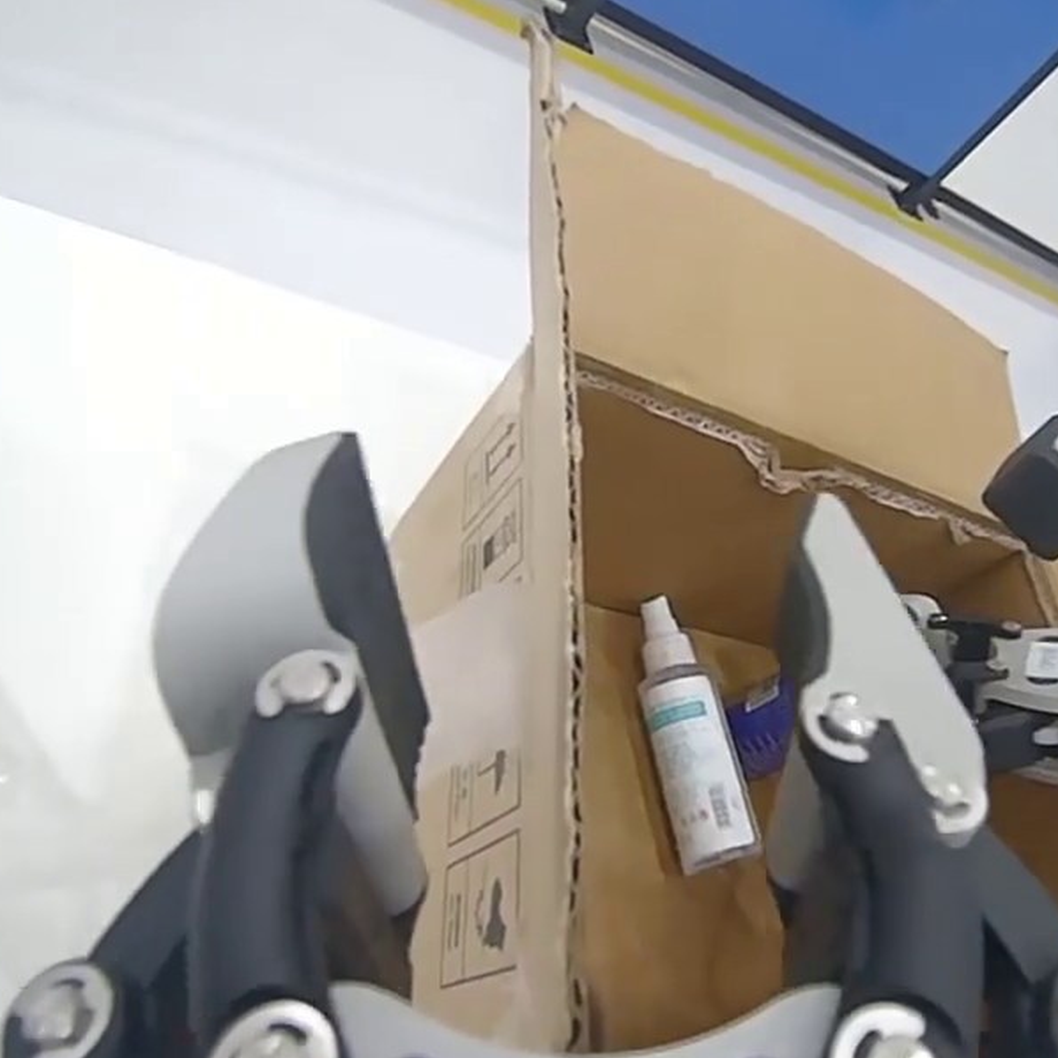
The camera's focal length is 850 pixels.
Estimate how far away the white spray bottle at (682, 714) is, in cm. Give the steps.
Physical span ≈ 13.6 cm
Opposite edges: (651, 599), (723, 864)
Span in pixels = √((723 - 651)² + (864 - 599)²) = 275 px
Distance from the camera = focal length · physical span / span in pixels = 850 · 13.6 / 275 = 42.0 cm
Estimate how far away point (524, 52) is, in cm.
214.7
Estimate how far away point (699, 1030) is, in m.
0.37
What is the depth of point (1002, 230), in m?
3.40
